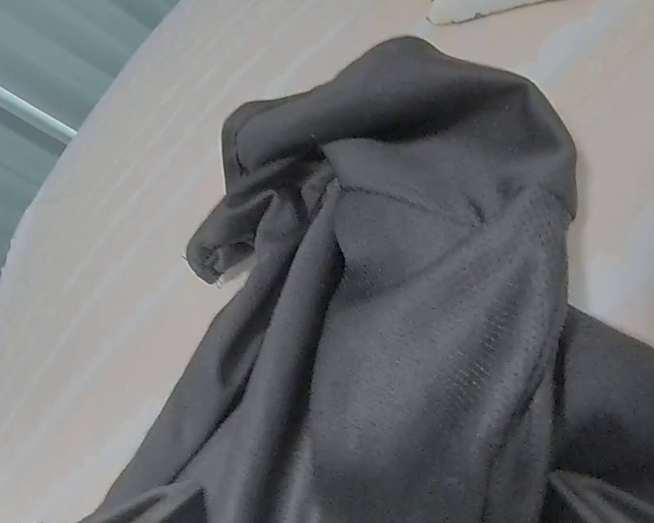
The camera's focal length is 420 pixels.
1. How far off is the surface at [570, 289] from the surface at [279, 154]?
about 12.0 cm
2. What distance is the surface at [357, 26] from the camera at?
about 22.9 cm
3. What is the distance between the surface at [37, 111] and the surface at [277, 275], measured point to point?
about 156.1 cm
4. From where the camera sits, does the surface at [37, 111] lie nearer than the surface at [570, 289]?
no
5. the depth at the surface at [291, 204]?
about 16.3 cm
6. Between the surface at [464, 217] and the surface at [277, 275], which is further from where the shot was taken?
the surface at [277, 275]
